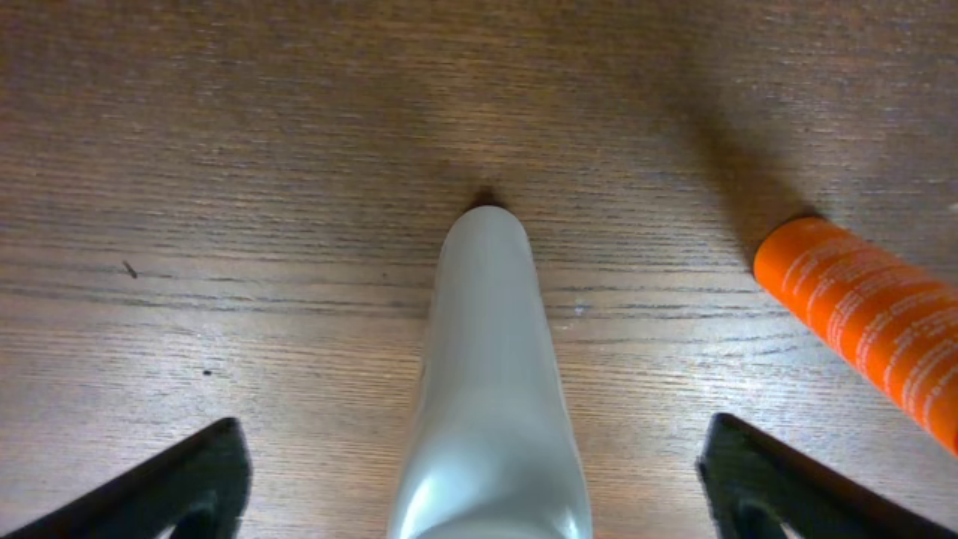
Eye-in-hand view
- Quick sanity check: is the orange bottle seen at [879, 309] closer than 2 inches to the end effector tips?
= No.
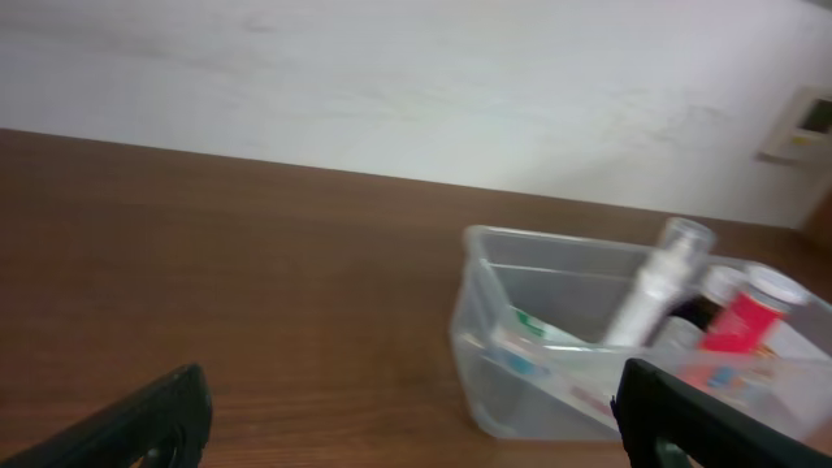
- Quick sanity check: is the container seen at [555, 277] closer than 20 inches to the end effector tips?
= Yes.
